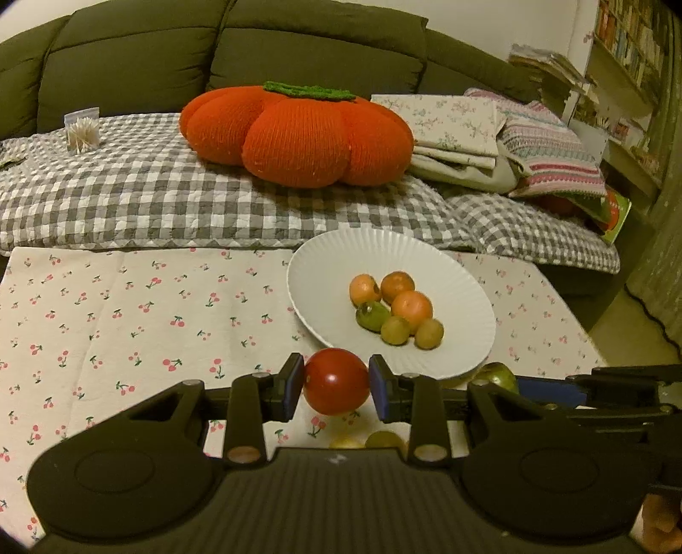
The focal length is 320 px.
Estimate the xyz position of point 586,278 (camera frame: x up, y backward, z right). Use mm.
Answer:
(20, -619, 630)

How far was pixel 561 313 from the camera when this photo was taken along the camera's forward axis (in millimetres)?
384

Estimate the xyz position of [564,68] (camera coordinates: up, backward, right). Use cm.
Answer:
(80.5, -72.6, 84.0)

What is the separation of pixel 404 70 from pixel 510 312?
2.412 feet

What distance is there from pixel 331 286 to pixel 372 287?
4.3 cm

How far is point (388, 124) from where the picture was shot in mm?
394

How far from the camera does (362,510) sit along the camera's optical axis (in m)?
0.05

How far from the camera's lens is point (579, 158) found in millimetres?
550

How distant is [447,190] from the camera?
62.5 cm

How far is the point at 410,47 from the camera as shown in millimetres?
707

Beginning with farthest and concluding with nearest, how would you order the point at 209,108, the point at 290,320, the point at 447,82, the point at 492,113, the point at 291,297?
the point at 447,82, the point at 492,113, the point at 209,108, the point at 290,320, the point at 291,297

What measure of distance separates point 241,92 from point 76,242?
294mm

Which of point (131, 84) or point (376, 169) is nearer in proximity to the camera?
point (376, 169)

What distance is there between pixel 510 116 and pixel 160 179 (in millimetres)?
723

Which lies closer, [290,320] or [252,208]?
[290,320]

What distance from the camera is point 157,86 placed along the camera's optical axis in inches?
23.75

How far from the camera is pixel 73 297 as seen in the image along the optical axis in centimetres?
24.9
